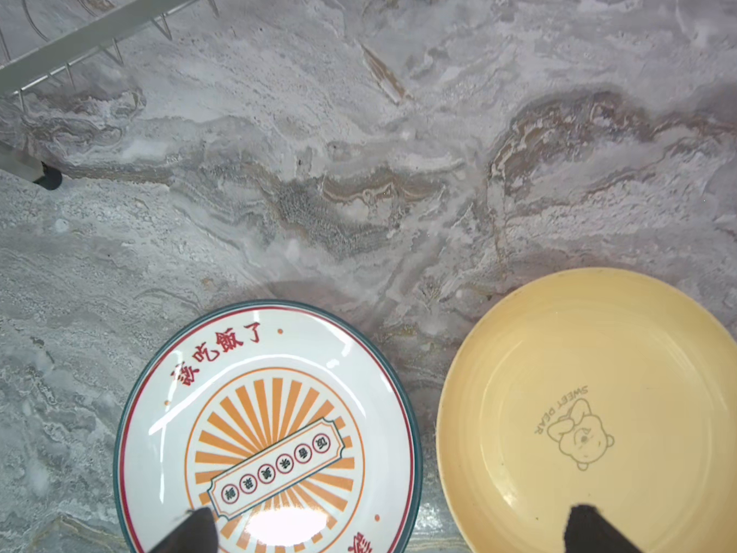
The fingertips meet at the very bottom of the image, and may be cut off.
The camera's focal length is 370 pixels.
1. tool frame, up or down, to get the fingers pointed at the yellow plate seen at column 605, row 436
It's down.
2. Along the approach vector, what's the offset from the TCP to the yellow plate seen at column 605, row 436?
Still 4.9in.
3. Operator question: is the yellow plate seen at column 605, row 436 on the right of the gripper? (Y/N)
Y
